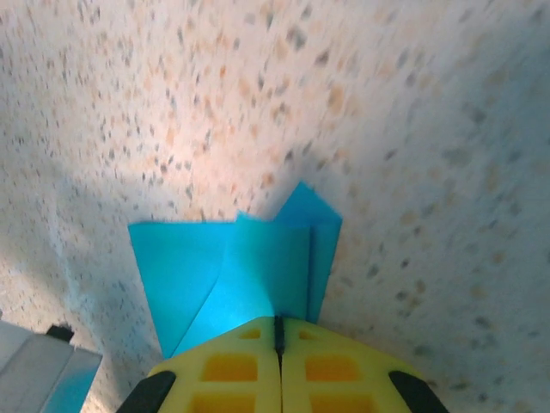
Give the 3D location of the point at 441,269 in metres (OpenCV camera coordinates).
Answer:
(0.033, 0.012, 0.067)

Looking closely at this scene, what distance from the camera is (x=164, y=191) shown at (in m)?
0.110

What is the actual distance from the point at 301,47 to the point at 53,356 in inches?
4.43

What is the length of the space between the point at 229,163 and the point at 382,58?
4.6cm

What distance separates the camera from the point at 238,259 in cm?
9.5

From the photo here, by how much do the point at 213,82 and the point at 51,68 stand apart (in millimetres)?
85

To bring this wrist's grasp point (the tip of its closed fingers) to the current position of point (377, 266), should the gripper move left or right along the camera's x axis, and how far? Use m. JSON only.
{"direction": "right", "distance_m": 0.021}

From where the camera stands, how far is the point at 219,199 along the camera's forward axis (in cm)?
9.6

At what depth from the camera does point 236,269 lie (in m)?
0.096

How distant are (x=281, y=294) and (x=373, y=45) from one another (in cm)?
6.1

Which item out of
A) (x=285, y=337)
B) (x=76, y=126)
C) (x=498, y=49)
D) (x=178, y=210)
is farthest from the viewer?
(x=76, y=126)

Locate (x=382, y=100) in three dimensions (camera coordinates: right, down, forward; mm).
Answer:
(20, -21, 64)

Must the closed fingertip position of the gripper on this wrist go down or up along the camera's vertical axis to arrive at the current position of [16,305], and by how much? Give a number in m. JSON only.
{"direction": "down", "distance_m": 0.036}

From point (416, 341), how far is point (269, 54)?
72 millimetres

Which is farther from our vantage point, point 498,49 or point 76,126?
point 76,126

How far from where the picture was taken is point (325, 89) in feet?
0.230

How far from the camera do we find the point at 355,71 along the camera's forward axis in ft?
0.216

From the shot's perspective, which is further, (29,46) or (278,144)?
(29,46)

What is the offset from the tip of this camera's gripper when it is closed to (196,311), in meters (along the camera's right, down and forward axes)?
(-0.029, 0.000, 0.021)

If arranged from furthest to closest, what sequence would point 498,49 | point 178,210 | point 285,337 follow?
point 178,210 > point 285,337 > point 498,49

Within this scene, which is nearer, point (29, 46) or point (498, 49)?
point (498, 49)

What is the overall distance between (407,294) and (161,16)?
0.094 m

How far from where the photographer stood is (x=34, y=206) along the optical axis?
0.577 ft

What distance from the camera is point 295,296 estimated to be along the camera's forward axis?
0.086 metres

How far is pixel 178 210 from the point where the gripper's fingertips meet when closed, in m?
0.050

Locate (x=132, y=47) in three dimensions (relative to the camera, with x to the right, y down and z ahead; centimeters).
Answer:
(-4.3, -4.9, 10.0)

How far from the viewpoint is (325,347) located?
72mm
